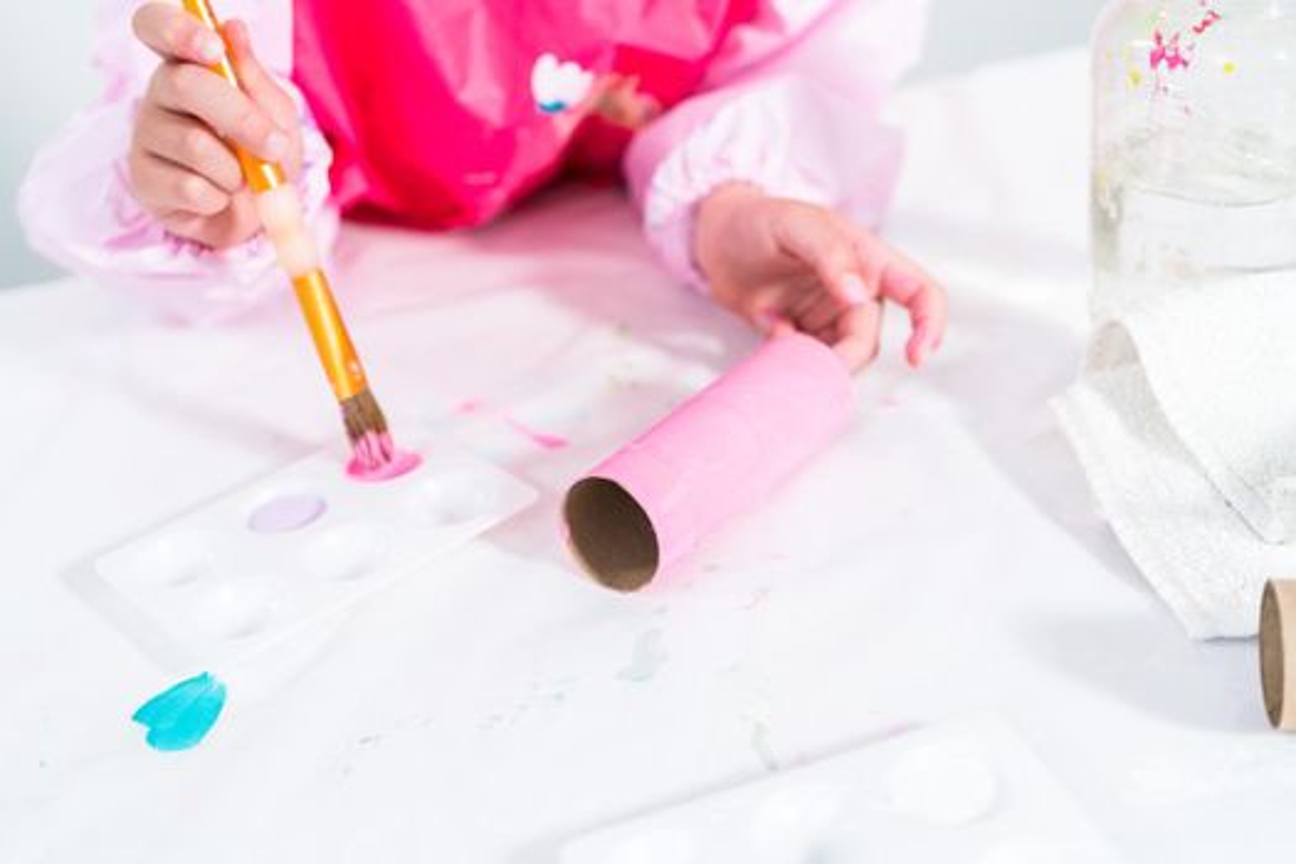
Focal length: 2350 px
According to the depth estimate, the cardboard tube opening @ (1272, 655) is 25.9 in from the camera.
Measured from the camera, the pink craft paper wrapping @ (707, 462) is 29.3 in away.
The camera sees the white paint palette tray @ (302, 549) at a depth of 29.9 in.
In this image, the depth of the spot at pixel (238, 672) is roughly 28.2 in.
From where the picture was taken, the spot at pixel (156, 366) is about 35.6 in away.
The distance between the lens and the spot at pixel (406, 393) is 34.1 in.
